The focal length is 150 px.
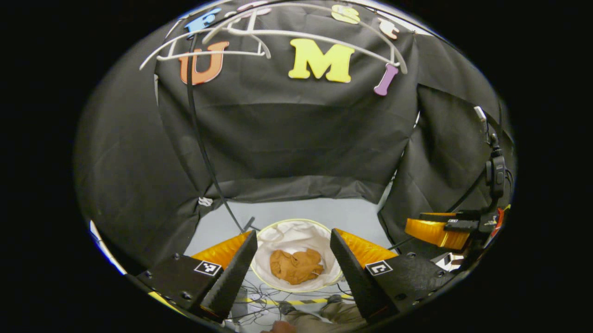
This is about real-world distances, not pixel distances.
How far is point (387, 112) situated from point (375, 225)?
85.2 centimetres

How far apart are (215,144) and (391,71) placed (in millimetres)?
1123

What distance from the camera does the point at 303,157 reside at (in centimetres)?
89.5

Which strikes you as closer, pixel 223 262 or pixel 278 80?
pixel 223 262

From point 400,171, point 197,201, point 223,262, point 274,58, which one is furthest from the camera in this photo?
point 197,201

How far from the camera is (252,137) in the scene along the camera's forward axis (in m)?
0.779

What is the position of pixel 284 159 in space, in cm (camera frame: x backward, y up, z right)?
(-89.5, 6.3, -7.0)

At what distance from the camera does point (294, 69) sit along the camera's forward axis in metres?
0.552

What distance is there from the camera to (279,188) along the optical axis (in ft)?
3.586

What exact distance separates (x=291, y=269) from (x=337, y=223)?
0.597 metres

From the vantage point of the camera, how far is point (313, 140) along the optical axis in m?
0.815

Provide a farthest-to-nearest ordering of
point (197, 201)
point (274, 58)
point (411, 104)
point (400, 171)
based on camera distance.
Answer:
point (197, 201)
point (400, 171)
point (411, 104)
point (274, 58)

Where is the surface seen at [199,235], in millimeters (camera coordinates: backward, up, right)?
(-904, -618, -781)

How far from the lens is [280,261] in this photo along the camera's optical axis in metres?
0.463

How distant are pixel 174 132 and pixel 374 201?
5.025 ft

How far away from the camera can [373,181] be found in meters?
0.999

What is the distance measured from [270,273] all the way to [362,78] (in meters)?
1.072

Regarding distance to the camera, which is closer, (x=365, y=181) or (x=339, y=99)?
(x=339, y=99)

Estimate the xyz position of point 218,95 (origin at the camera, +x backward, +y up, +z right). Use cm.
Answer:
(-59.4, 42.6, -39.2)

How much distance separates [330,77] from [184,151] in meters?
1.009

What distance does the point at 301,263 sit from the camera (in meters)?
0.464

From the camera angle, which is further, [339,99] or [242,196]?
[242,196]

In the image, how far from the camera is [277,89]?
2.018 feet
